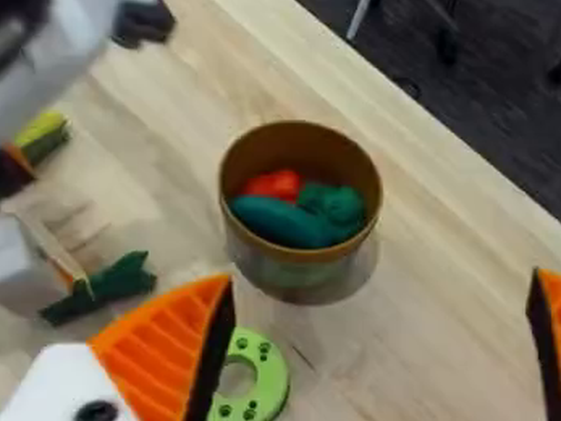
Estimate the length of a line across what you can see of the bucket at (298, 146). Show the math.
Real span ~ 14.9 cm
Edge pixels: (299, 122), (299, 287)
Span in the image = 287 - 122 = 165 px
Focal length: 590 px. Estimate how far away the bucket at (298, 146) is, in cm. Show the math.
Depth = focal length * real span / span in the image = 590 * 14.9 / 165 = 53.3 cm
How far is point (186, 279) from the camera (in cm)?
54.2
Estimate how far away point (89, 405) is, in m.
0.12
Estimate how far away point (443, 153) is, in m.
0.68
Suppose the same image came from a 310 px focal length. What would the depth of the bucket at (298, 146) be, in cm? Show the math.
Depth = focal length * real span / span in the image = 310 * 14.9 / 165 = 28.0 cm
